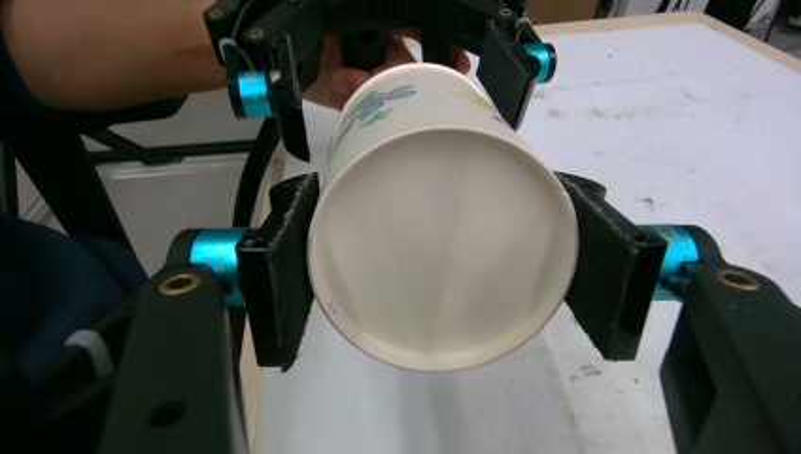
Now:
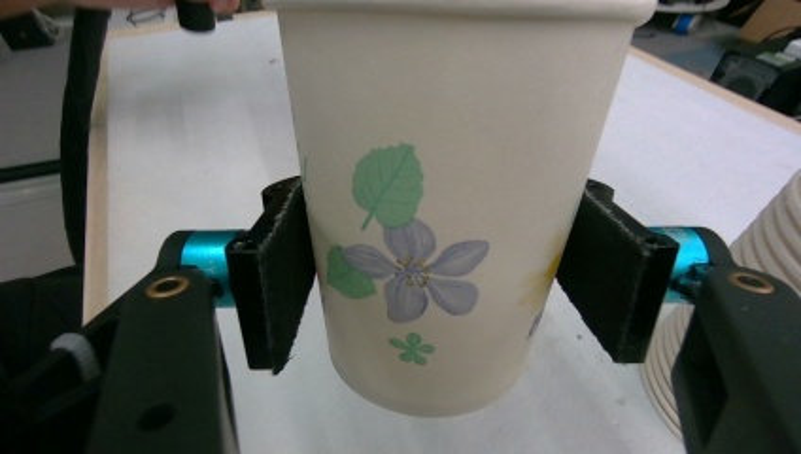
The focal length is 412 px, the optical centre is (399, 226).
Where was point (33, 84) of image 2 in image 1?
hidden
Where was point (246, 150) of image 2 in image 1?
hidden
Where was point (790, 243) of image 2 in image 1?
out of view
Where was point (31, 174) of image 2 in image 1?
[217, 151]
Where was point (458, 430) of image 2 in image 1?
out of view
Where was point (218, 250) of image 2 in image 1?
on the gripper
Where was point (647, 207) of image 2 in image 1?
out of view
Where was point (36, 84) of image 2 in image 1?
hidden
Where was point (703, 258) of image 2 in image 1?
on the gripper
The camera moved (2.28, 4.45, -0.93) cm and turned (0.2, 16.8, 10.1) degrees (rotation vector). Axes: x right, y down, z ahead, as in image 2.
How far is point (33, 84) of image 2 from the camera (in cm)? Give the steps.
Match in image 1: hidden, so can't triangulate
Depth ≈ 160.4 cm
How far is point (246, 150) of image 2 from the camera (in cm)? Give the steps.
Match in image 1: hidden, so can't triangulate
Depth ≈ 29.5 cm
